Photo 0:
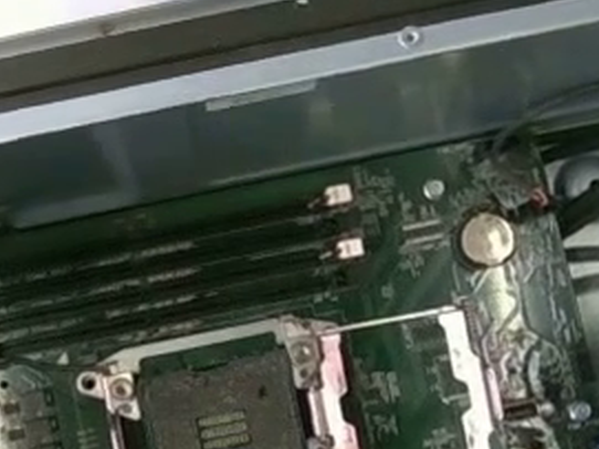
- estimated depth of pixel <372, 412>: 33.6 centimetres
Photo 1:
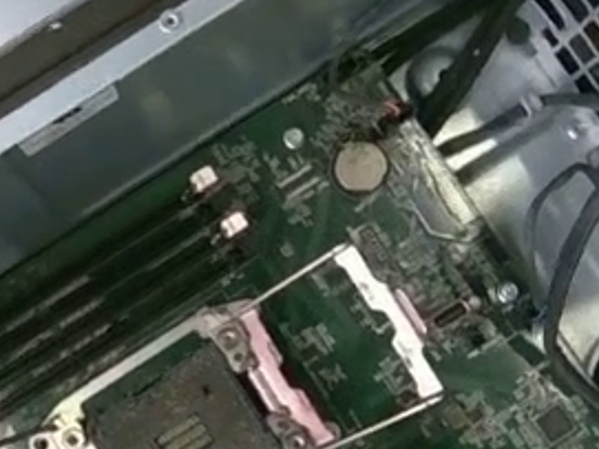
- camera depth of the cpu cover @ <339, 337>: 33.8 centimetres
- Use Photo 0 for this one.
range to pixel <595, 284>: 36.8 centimetres
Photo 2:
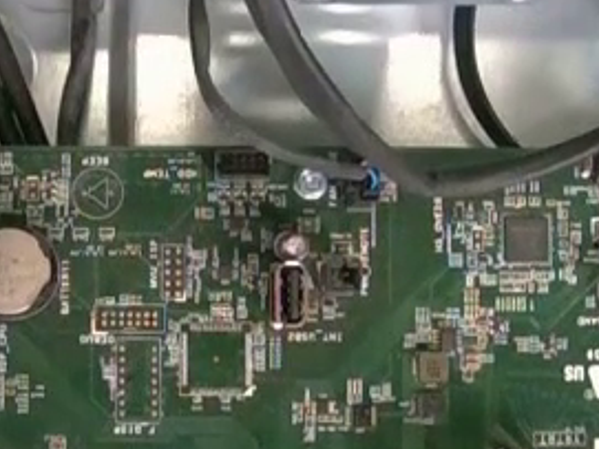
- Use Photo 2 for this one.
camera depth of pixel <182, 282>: 20.6 centimetres
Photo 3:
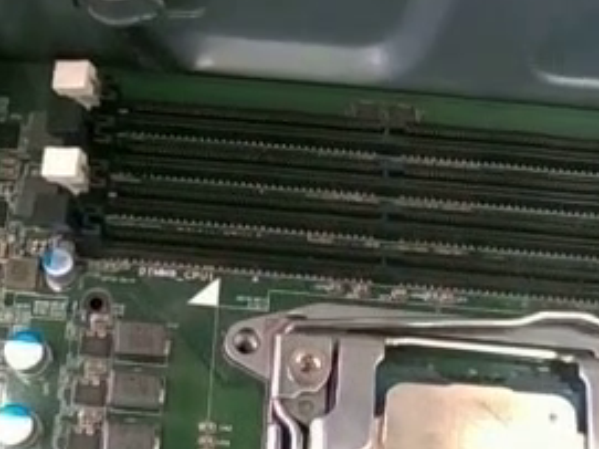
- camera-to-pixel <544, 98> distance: 21.1 centimetres
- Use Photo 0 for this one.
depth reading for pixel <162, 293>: 33.3 centimetres
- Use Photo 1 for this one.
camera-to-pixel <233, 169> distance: 34.4 centimetres
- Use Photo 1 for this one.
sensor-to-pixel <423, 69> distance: 37.4 centimetres
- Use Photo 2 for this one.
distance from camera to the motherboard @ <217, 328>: 20.6 centimetres
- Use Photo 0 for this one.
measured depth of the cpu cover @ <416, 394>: 33.9 centimetres
